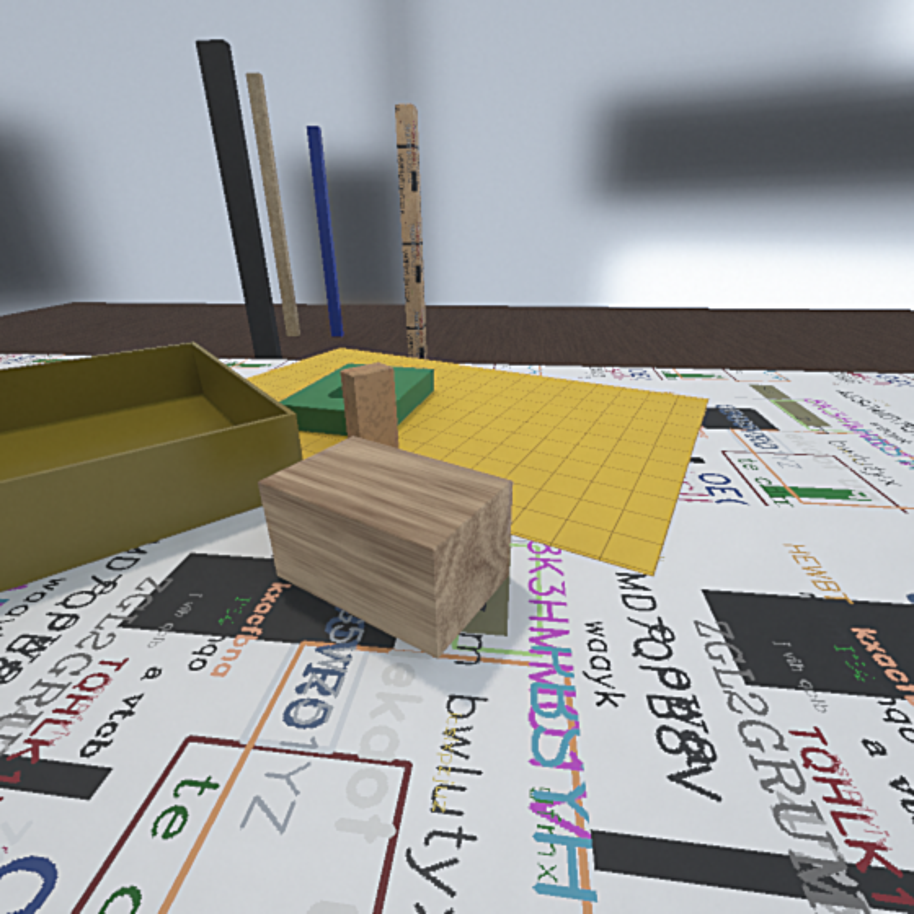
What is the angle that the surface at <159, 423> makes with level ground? 0 degrees
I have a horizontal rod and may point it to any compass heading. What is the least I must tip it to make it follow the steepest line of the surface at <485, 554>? 90 degrees
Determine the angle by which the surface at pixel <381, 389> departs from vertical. 0 degrees
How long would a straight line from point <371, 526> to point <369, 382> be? 140 mm
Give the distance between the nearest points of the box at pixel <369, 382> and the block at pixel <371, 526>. 58 mm
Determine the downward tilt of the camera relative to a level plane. 26 degrees
